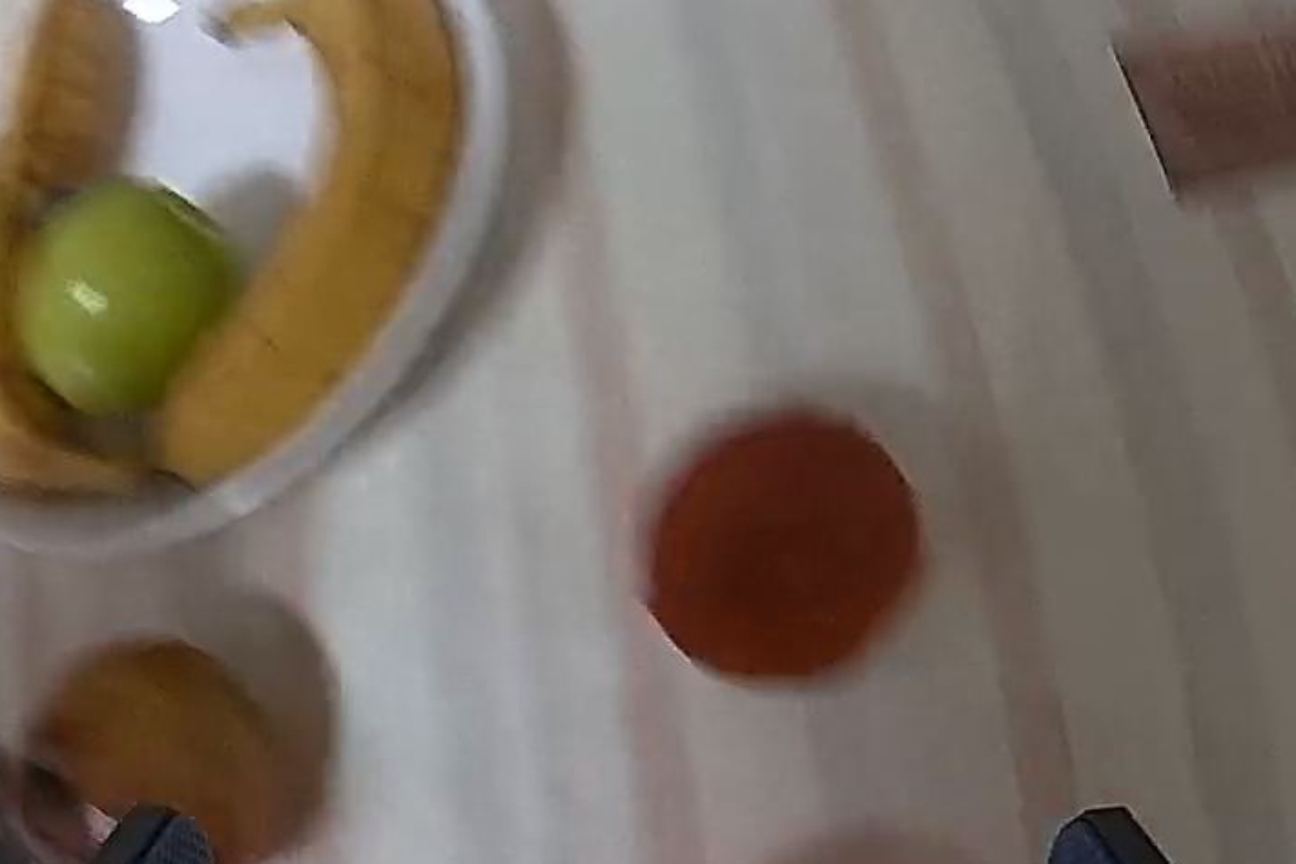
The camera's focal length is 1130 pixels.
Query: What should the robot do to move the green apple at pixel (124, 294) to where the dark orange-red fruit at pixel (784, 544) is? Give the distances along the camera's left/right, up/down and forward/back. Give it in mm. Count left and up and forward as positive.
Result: [-147, -57, -53]
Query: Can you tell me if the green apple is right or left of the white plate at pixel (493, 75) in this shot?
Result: left
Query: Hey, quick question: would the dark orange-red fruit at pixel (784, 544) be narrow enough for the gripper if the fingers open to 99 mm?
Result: yep
